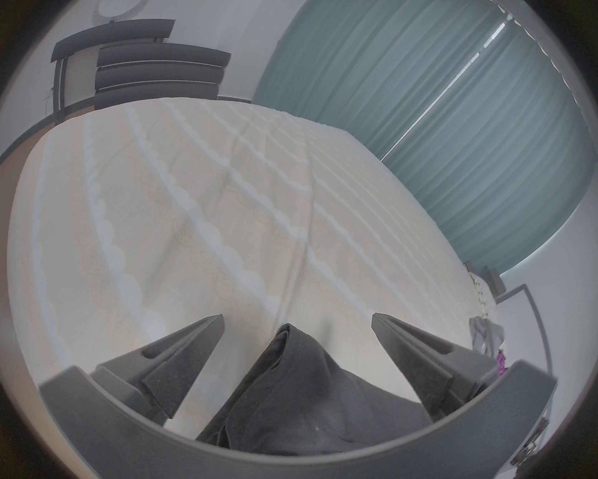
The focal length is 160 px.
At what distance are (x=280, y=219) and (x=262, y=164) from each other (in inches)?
4.26

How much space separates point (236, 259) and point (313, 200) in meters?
0.149

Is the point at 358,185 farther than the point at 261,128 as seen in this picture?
Yes

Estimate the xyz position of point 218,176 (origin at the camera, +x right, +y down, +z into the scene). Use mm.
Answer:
(-95, -75, 174)

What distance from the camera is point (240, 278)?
5.00 inches

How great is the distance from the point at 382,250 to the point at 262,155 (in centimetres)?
26.4

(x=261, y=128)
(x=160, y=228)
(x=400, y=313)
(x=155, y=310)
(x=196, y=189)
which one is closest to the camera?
(x=155, y=310)

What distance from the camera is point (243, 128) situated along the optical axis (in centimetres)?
27.3

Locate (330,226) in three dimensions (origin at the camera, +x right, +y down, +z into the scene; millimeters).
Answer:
(45, -18, 224)

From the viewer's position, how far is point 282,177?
236 mm

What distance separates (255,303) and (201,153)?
20.2 centimetres

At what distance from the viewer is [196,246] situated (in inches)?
4.74

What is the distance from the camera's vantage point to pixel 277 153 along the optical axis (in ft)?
0.900

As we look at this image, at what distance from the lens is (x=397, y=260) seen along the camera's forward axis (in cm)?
28.1

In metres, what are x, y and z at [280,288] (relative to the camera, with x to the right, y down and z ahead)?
(-0.016, 0.043, 0.139)

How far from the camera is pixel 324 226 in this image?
218mm

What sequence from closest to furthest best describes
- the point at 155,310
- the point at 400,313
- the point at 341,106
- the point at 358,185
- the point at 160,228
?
the point at 155,310, the point at 160,228, the point at 400,313, the point at 358,185, the point at 341,106

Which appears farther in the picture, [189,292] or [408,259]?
[408,259]

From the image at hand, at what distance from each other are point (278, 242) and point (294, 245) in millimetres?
19

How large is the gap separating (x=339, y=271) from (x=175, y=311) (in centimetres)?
16.4

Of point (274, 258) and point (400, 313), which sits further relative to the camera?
point (400, 313)

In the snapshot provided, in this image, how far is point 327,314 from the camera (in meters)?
0.148

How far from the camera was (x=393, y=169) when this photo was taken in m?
1.183
